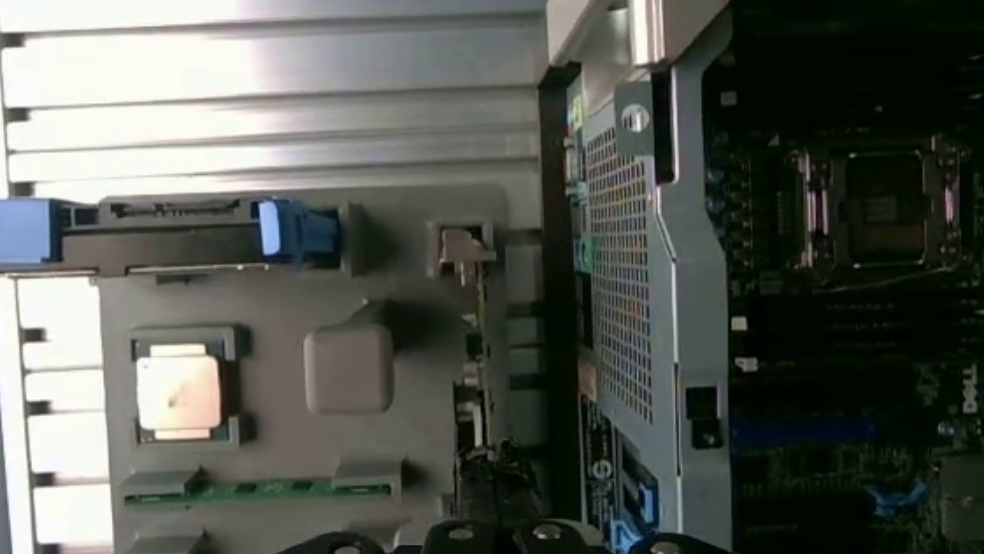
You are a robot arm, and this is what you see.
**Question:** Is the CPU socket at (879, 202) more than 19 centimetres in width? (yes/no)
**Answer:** no

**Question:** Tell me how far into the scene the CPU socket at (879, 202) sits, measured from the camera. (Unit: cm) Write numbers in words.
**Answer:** thirty-six centimetres

